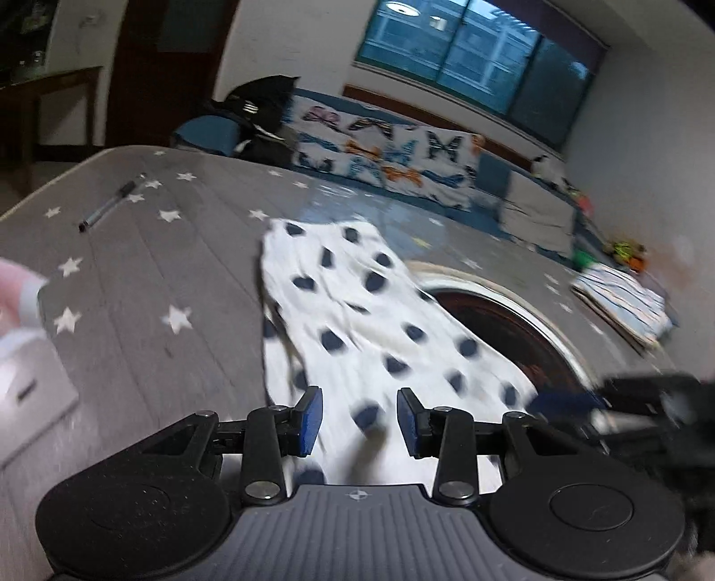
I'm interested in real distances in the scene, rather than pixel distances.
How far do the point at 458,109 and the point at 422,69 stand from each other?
18.80 inches

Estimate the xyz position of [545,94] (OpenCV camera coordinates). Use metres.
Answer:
(1.695, -2.002, 2.204)

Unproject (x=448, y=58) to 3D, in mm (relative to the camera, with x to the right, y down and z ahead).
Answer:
(732, -2120, 2092)

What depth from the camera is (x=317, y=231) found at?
0.313 m

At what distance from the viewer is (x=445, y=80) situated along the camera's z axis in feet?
7.295

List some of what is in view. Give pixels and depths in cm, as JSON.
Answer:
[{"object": "white polka-dot garment", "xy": [358, 313], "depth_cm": 25.6}, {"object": "round inset burner", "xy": [504, 326], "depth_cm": 35.3}, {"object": "grey star-print table cover", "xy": [133, 268], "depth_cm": 23.1}]

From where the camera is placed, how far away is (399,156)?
1.719 metres

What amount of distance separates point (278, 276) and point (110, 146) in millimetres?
2662

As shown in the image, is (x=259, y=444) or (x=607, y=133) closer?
(x=259, y=444)

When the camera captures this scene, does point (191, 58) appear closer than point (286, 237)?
No

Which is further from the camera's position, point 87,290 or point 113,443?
point 87,290

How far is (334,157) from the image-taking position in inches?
62.04

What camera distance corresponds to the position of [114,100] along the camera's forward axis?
152.7 centimetres

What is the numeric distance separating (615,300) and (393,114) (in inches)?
66.24

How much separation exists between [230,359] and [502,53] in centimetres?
318.3

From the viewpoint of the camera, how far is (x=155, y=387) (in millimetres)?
168

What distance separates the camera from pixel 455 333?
0.279m

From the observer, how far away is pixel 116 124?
1.649 m
